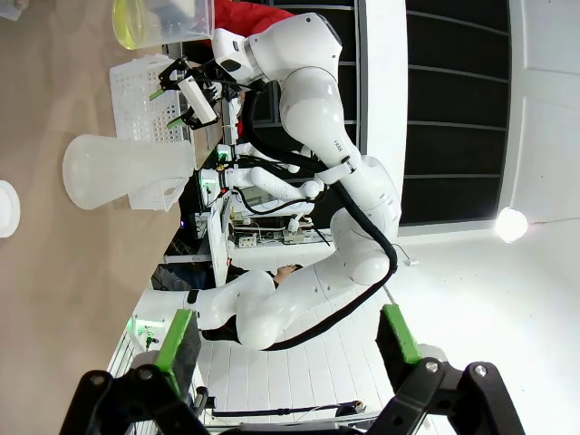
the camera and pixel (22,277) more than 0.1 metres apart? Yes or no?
yes

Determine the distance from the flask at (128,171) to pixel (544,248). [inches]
206.2 inches

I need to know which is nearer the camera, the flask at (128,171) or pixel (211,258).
the flask at (128,171)

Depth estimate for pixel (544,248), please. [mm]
3775 millimetres

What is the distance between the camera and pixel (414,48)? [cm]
388.4 centimetres

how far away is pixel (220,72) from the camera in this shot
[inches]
18.1 inches

